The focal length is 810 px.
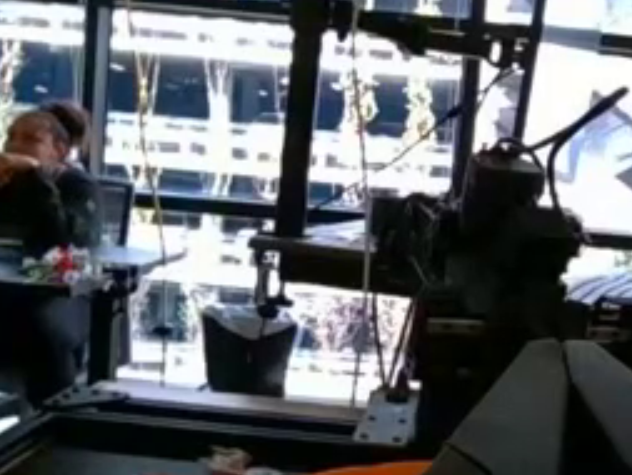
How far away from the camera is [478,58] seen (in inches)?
51.02

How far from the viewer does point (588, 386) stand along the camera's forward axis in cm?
8.3

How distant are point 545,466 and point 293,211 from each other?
122.7 centimetres

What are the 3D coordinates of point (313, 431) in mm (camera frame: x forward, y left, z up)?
(802, 0, -189)

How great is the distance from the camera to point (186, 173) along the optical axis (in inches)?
136.90

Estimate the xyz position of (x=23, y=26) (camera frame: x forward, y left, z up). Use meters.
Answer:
(3.475, 1.144, 0.844)

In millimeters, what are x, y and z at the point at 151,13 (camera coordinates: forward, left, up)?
(3427, 646, 903)

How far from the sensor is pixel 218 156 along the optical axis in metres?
3.456

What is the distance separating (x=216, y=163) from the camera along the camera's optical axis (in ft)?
11.351

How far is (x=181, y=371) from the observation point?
3.411m

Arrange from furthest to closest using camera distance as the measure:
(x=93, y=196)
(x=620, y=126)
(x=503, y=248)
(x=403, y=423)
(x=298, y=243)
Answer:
(x=620, y=126) > (x=93, y=196) > (x=298, y=243) > (x=403, y=423) > (x=503, y=248)

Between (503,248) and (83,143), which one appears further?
(83,143)

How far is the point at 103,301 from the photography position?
2.338 meters

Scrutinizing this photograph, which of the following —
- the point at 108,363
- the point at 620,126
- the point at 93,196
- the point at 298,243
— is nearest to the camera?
the point at 298,243

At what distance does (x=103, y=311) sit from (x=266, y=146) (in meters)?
1.286

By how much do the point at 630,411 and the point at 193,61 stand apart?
3477 millimetres

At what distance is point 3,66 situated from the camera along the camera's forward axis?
3.500 metres

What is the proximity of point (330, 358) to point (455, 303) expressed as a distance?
2528 millimetres

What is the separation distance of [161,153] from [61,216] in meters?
0.875

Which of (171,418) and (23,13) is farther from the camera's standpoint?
(23,13)

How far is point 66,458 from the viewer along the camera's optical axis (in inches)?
29.00

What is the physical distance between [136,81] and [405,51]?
7.656 ft

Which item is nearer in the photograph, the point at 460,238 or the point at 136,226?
the point at 460,238
